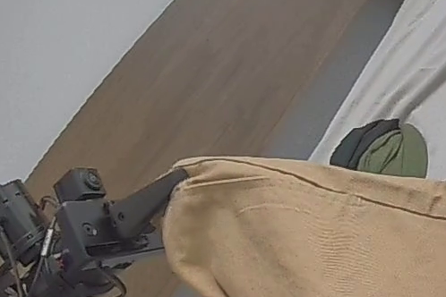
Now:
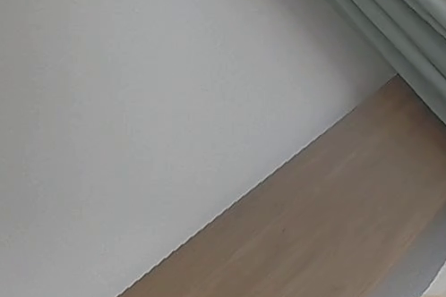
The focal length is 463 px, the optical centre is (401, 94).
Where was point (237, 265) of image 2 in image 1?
[166, 83]
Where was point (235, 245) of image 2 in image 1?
[160, 65]
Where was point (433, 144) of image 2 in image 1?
out of view
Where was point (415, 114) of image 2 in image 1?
out of view
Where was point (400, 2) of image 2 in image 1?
out of view
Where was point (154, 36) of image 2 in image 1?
out of view
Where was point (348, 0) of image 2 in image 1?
out of view
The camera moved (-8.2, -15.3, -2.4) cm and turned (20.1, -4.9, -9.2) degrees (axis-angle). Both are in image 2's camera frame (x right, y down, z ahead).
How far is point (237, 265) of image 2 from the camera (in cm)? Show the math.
Same point in image 1: (166, 83)
Lens distortion: too large to triangulate
Estimated depth ≈ 101.7 cm
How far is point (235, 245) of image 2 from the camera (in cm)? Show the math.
Same point in image 1: (160, 65)
Lens distortion: too large to triangulate
Estimated depth ≈ 103.9 cm
